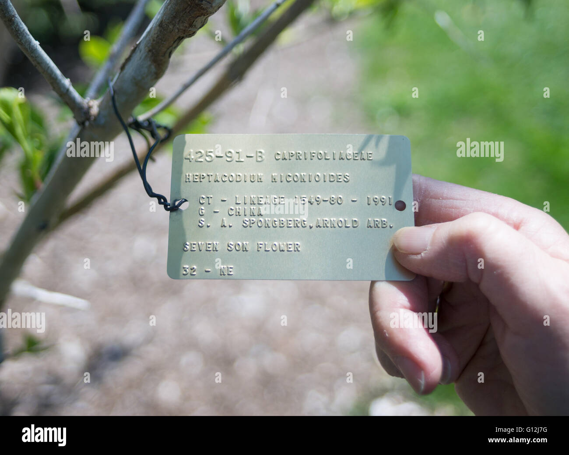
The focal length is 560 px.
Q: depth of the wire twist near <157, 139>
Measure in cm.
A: 19.5cm
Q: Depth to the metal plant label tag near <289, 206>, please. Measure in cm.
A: 20.0cm
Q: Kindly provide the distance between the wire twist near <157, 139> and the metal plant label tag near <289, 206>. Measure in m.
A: 0.052m
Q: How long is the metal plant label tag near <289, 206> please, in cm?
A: 8.6cm
